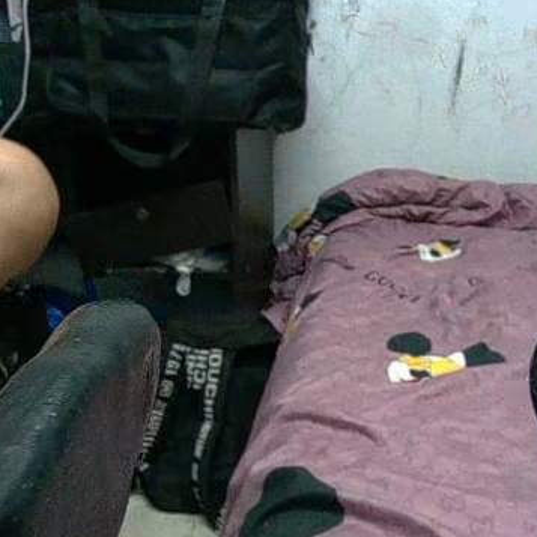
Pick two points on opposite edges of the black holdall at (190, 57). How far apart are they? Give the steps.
True span ~ 42.5 cm
Edge pixels: (32, 57), (306, 57)
Span in pixels = 306 - 32 = 274 px
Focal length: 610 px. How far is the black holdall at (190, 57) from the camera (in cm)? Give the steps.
Depth = focal length * true span / span in pixels = 610 * 42.5 / 274 = 94.6 cm
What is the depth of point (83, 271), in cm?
107.8
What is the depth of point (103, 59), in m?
0.92
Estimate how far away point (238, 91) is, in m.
0.94
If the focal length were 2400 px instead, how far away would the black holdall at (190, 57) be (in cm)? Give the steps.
Depth = focal length * true span / span in pixels = 2400 * 42.5 / 274 = 372.3 cm
